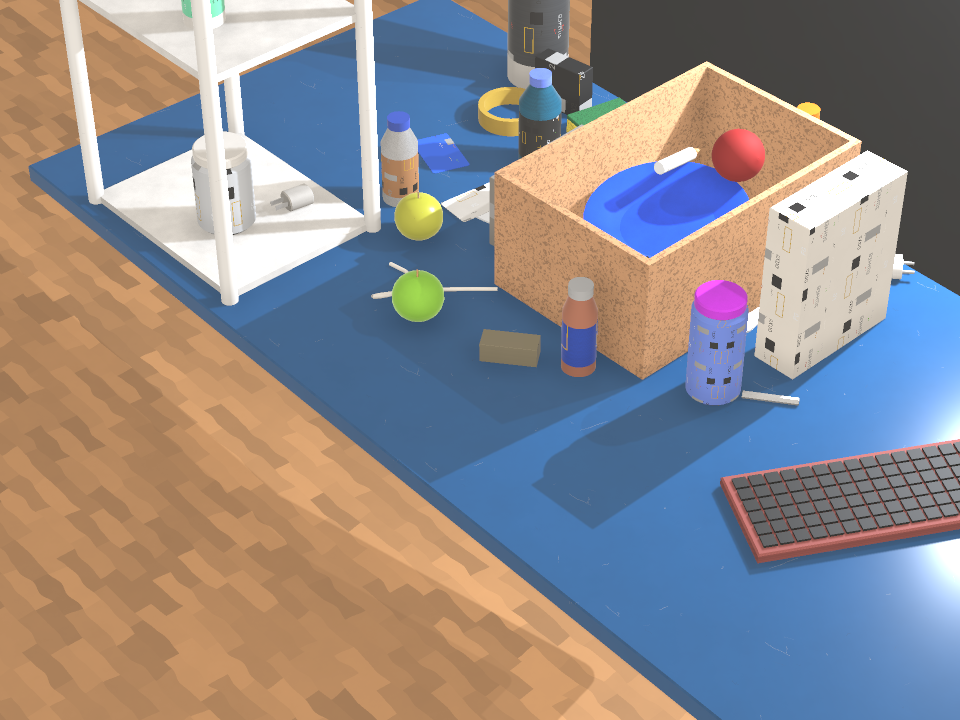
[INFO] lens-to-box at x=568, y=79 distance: 2.92 m
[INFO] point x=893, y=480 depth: 2.34 m
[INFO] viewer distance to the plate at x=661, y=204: 2.65 m
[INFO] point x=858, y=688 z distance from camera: 2.12 m
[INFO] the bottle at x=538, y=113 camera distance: 2.78 m
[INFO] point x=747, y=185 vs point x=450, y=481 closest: point x=450, y=481
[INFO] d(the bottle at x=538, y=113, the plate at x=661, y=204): 0.24 m
